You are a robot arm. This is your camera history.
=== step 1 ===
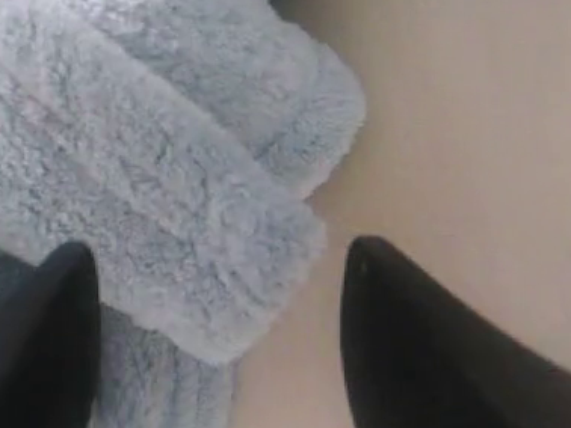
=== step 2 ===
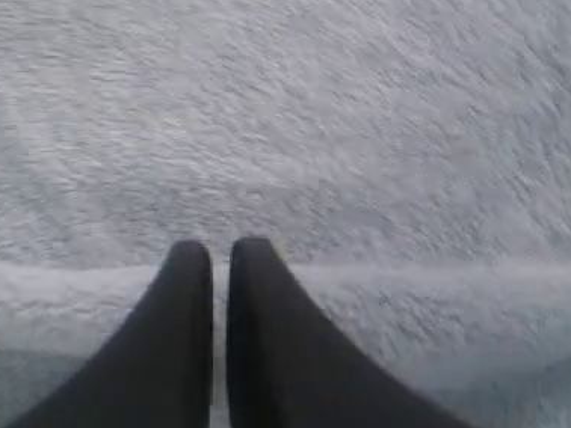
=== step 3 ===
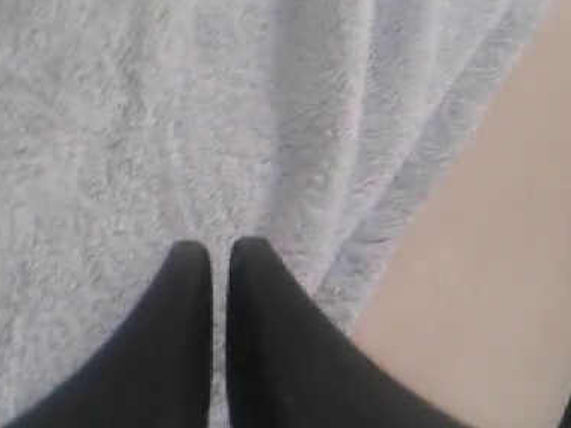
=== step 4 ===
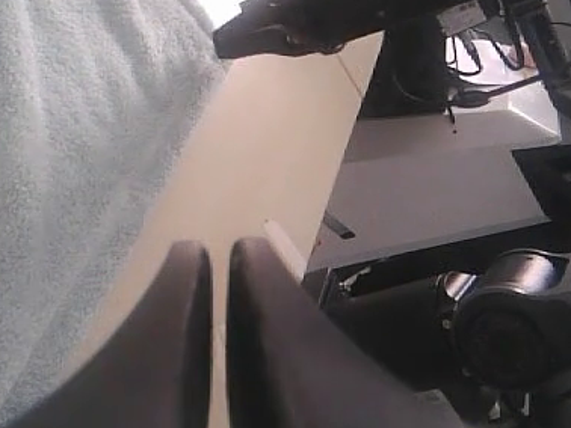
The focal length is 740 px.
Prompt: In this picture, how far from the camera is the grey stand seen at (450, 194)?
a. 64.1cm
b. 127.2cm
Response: b. 127.2cm

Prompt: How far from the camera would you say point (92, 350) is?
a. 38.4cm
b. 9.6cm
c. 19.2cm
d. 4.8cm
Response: a. 38.4cm

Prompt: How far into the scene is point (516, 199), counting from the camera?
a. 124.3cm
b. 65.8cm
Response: a. 124.3cm

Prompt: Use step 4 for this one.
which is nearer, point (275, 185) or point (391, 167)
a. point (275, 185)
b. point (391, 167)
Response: a. point (275, 185)

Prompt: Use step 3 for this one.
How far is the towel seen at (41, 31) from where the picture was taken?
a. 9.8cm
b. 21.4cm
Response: b. 21.4cm

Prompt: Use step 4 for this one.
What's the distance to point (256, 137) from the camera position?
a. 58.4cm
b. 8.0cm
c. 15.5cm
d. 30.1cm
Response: a. 58.4cm

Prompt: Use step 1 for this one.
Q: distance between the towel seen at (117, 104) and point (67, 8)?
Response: 2.3cm

